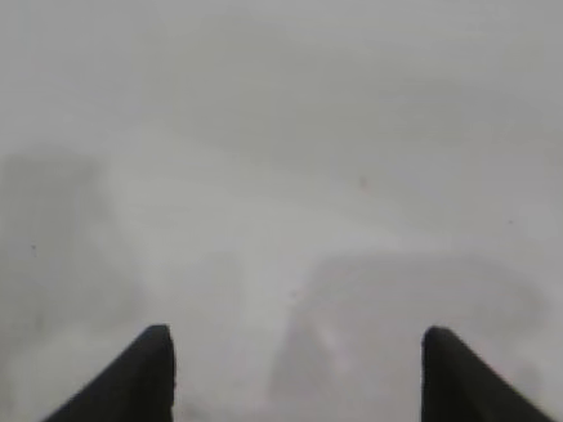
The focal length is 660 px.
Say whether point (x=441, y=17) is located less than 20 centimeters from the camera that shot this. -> no
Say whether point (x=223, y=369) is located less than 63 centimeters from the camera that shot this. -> yes
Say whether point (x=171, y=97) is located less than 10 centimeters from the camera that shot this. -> no
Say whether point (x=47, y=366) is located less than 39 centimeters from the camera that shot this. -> yes
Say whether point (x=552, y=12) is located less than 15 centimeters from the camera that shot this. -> no
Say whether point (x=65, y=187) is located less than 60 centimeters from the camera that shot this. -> yes
